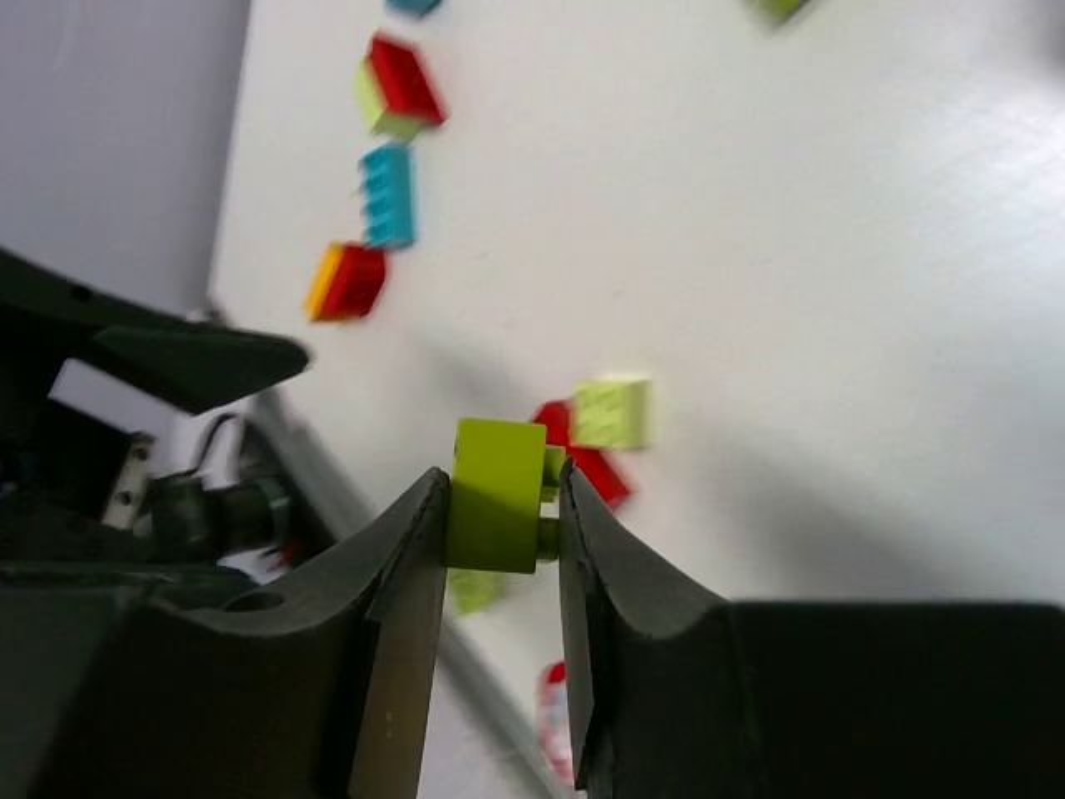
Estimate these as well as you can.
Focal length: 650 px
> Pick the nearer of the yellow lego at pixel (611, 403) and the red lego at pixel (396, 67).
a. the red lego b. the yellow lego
b. the yellow lego
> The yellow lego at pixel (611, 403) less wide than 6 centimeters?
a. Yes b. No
a. Yes
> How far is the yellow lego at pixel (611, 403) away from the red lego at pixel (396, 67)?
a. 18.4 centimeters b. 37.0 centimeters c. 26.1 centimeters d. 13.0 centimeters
c. 26.1 centimeters
